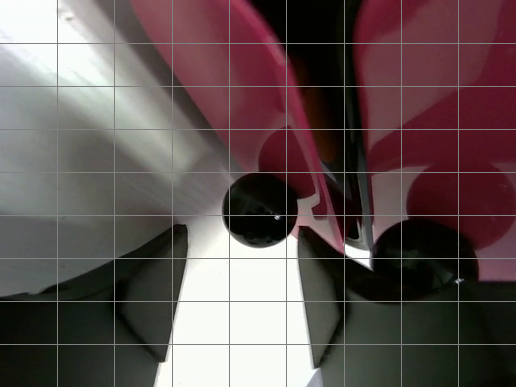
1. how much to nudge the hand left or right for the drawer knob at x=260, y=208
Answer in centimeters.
Right: 0.8 cm
